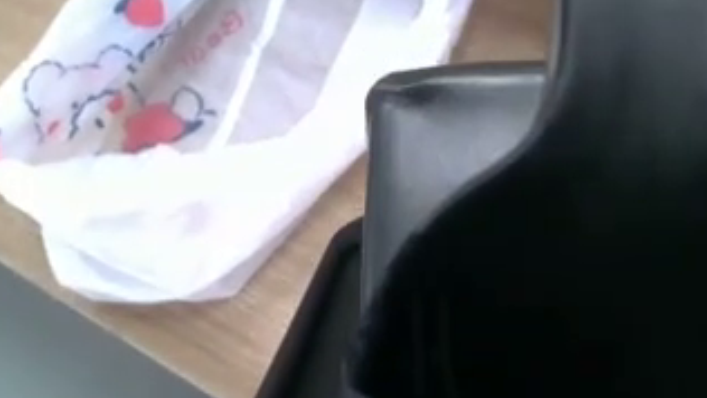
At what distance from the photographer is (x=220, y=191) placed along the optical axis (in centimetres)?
37.8

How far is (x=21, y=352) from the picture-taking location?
135.3 cm

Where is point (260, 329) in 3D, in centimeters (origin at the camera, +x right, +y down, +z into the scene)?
(-5.1, 7.4, 41.4)

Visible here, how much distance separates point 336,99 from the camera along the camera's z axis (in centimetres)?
45.7

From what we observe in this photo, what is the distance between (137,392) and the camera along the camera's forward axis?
1251mm

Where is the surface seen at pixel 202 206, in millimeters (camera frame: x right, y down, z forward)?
(-74, 4, 376)

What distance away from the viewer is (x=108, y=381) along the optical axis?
4.185 ft

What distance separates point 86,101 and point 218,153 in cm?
12.7

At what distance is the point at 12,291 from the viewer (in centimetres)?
140.8

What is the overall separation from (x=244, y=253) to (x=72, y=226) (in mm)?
85

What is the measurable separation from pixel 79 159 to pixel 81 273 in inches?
2.82

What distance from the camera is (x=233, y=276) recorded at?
411 millimetres

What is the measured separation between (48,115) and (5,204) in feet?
0.317

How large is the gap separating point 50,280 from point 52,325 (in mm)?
970

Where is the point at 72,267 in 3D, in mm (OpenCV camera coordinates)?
(-155, 39, 424)

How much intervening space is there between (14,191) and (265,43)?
0.604ft

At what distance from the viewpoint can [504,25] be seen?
0.449 meters

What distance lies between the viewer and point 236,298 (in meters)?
0.427

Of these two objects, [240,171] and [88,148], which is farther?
[88,148]
